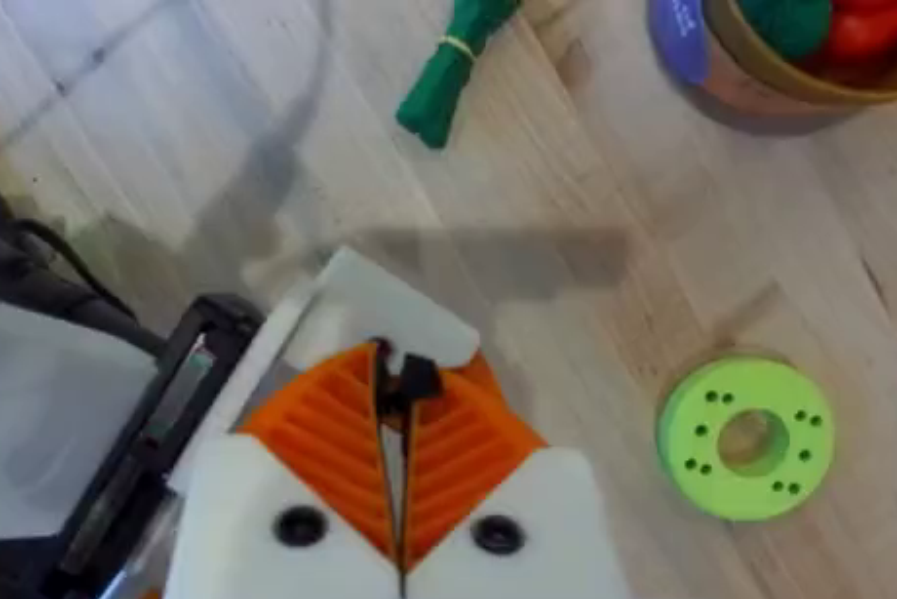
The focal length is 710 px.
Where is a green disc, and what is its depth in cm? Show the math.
Position in the image: (747, 488)
Edge pixels: (658, 439), (833, 439)
Span in the image = 833 − 658 = 175 px
Real span ≈ 9.1 cm
Distance from the camera = focal length × real span / span in the image = 710 × 9.1 / 175 = 36.9 cm
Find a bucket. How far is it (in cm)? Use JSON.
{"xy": [716, 55], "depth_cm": 30.9}
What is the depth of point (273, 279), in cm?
38.9
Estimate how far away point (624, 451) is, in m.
0.399
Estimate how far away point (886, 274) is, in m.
0.384
